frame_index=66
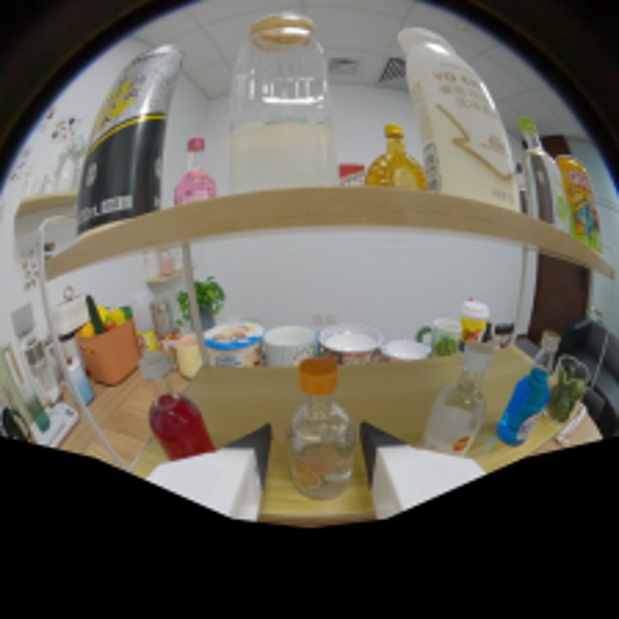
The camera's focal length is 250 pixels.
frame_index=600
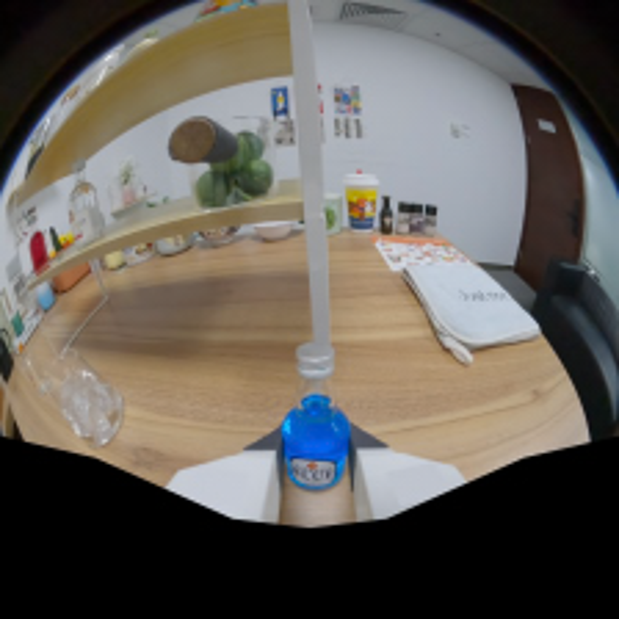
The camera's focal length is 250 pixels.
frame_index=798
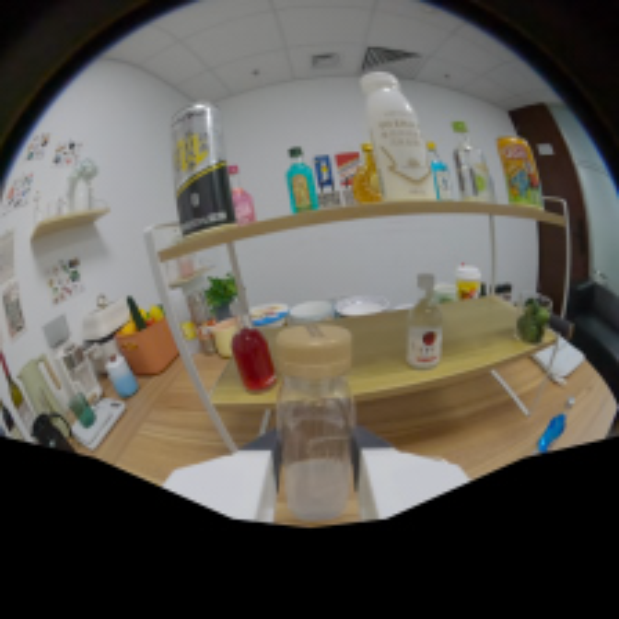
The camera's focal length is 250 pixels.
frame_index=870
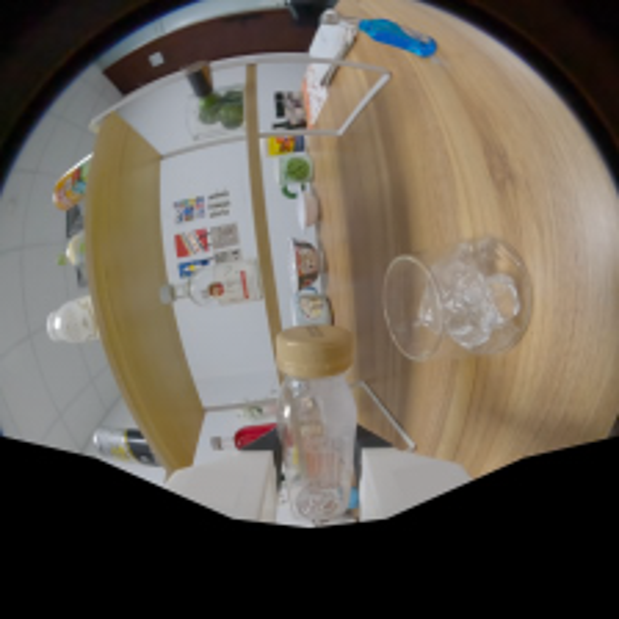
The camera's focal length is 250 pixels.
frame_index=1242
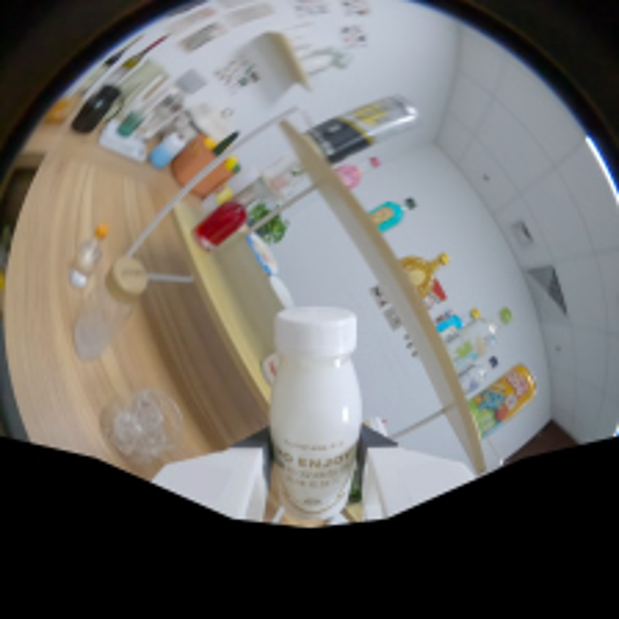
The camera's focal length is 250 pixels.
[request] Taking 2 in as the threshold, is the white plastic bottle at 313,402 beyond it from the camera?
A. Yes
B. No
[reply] A
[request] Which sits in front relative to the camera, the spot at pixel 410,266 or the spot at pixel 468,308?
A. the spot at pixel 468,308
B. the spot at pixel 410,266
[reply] B
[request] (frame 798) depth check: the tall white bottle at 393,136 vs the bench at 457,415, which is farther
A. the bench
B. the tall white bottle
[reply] A
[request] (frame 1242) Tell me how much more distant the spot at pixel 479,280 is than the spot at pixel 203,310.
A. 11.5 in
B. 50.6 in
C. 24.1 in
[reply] B
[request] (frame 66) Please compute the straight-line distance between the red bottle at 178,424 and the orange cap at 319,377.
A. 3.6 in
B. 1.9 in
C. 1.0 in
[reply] A
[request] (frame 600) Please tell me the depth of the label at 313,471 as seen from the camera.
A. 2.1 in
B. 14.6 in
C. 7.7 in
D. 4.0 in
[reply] D
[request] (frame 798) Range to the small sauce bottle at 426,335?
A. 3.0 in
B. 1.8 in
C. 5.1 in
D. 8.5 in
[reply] D
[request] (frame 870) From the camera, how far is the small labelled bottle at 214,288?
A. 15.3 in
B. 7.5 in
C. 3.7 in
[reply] B
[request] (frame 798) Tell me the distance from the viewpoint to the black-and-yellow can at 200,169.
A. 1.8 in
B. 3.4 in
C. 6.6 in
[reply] C
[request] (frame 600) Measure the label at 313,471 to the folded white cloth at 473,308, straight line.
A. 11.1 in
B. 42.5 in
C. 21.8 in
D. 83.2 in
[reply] A
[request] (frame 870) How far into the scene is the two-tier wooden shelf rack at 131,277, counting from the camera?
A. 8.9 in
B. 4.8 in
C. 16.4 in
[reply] A
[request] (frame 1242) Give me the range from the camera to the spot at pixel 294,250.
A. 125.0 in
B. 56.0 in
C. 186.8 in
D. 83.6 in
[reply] D
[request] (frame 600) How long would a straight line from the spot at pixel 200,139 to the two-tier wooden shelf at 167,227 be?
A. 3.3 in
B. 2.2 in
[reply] A
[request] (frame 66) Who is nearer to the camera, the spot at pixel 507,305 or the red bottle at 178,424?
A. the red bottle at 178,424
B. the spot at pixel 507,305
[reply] A
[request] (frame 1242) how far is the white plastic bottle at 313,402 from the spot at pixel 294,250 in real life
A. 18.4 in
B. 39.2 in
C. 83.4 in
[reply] C
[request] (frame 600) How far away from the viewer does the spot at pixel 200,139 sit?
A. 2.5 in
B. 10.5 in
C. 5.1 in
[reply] A
